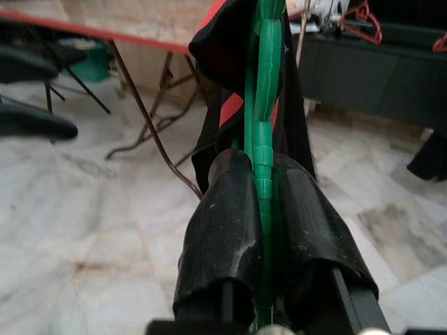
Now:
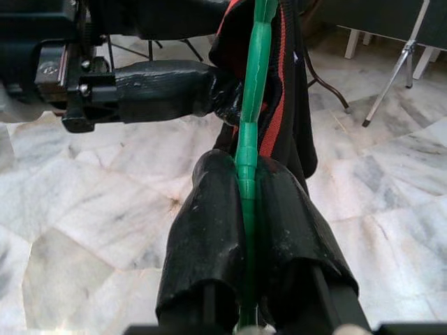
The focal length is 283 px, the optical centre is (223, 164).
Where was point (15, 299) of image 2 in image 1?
out of view
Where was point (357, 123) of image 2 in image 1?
hidden
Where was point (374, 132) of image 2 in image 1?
hidden
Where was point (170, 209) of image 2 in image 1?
[74, 276]
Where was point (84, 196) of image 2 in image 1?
out of view
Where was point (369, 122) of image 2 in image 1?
hidden
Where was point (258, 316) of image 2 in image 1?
on the gripper
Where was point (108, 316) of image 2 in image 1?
out of view
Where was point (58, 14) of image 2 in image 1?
out of view
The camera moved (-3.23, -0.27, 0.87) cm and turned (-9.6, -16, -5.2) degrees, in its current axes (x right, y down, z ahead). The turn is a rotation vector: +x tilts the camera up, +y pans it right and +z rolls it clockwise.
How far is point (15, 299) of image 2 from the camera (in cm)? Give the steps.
Match in image 1: out of view, so can't triangulate
Depth by eye ≈ 87.0 cm
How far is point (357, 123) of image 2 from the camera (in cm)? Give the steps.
Match in image 1: hidden, so can't triangulate
Depth by eye ≈ 130.1 cm
